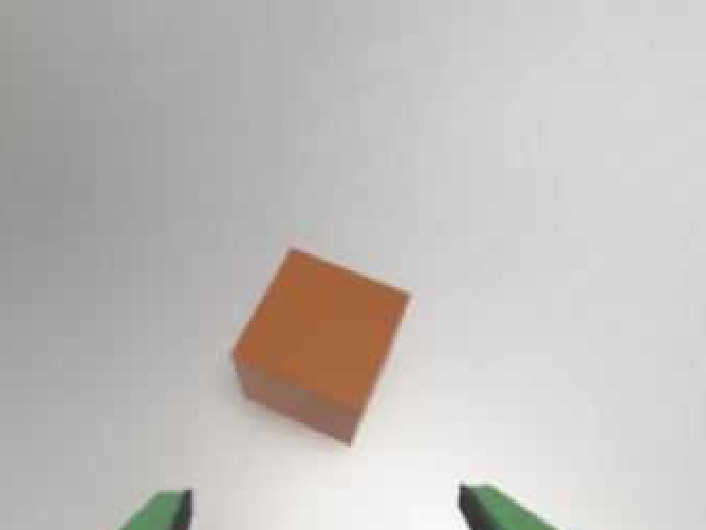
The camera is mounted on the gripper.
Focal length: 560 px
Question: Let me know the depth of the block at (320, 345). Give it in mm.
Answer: roughly 215 millimeters

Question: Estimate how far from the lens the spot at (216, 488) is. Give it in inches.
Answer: roughly 9.2 inches

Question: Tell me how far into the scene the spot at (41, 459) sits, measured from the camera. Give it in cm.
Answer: roughly 23.4 centimeters

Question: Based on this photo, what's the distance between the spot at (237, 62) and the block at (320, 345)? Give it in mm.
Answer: roughly 242 millimeters

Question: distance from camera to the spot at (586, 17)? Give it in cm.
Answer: roughly 41.9 centimeters

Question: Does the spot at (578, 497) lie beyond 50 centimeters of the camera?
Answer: no

